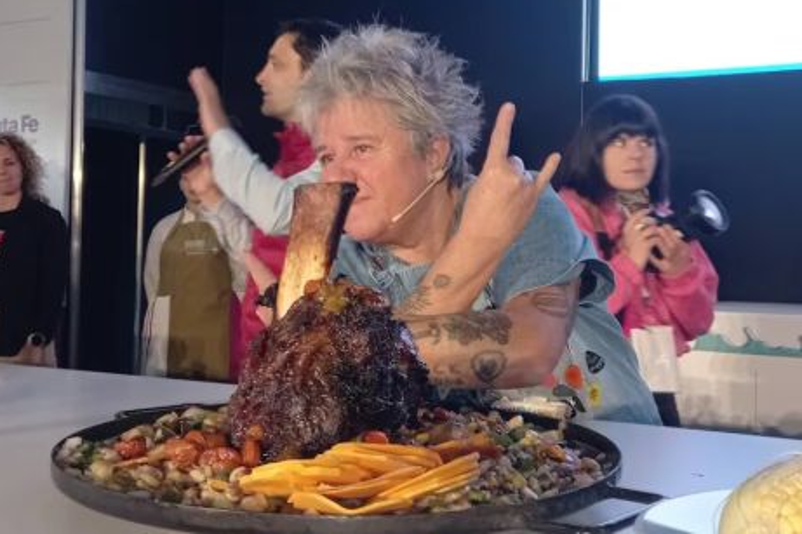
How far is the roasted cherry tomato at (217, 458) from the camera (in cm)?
103.3
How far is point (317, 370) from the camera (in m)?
1.140
